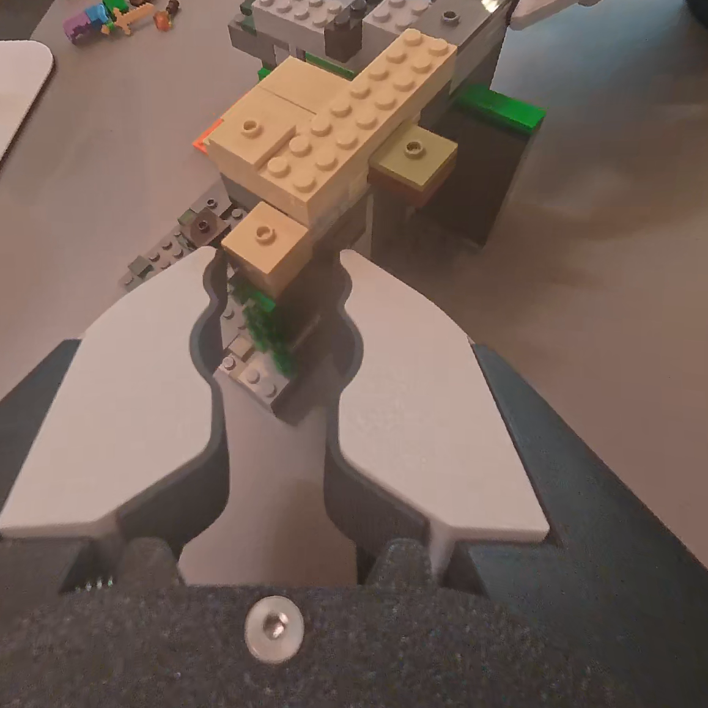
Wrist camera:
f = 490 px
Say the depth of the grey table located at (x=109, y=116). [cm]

24.9 cm

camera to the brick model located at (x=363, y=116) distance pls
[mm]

116 mm

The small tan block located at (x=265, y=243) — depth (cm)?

11.6 cm

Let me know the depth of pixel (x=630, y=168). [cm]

23.1 cm

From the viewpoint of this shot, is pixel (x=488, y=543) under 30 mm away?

no

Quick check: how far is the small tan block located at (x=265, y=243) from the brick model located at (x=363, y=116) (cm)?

4.0 cm

